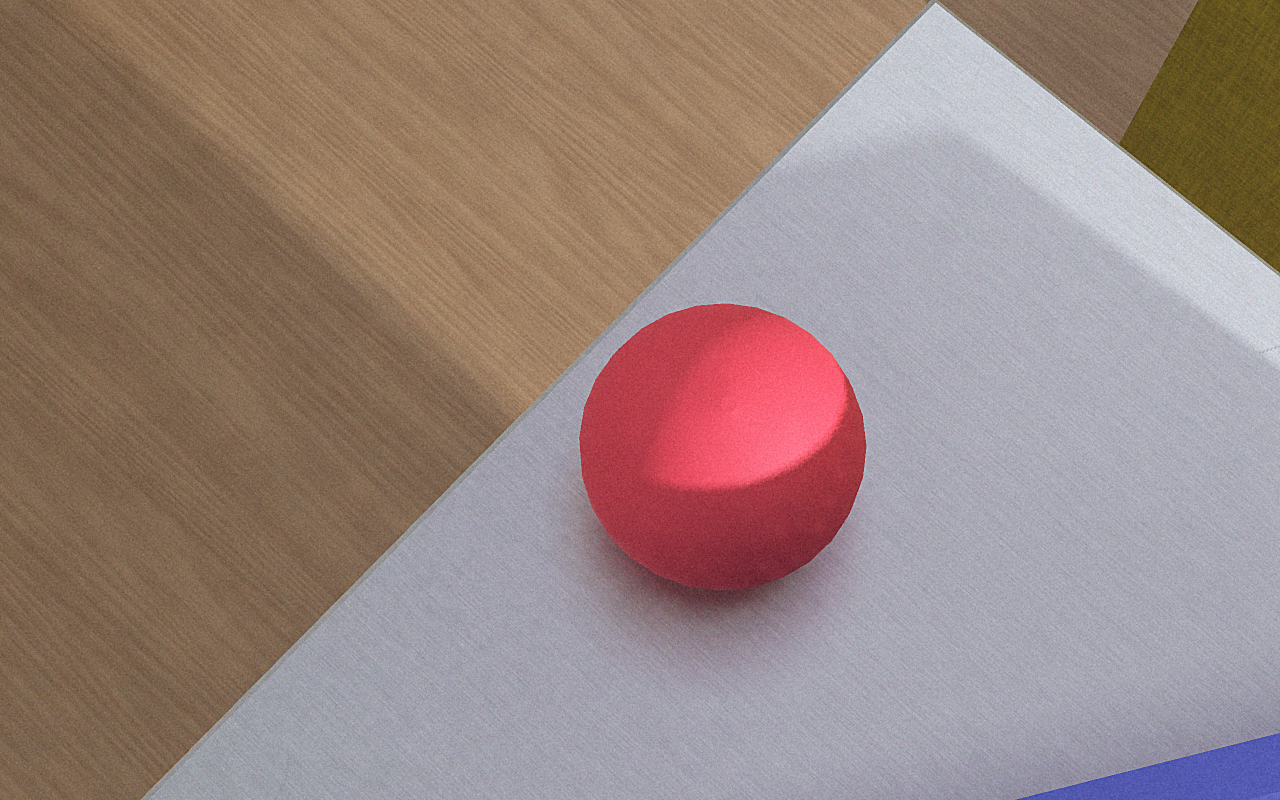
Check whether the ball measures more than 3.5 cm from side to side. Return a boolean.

true

